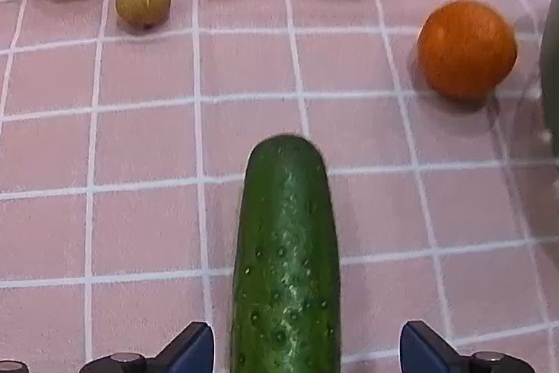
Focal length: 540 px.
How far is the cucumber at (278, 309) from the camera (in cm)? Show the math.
Actual size ≈ 3.1 cm
Edge pixels: (233, 309), (339, 309)
Size in pixels = 339 - 233 = 106 px
Distance from the camera = focal length · actual size / size in pixels = 540 · 3.1 / 106 = 15.8 cm
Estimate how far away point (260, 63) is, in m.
0.240
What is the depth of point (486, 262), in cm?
22.0
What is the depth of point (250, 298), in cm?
15.6
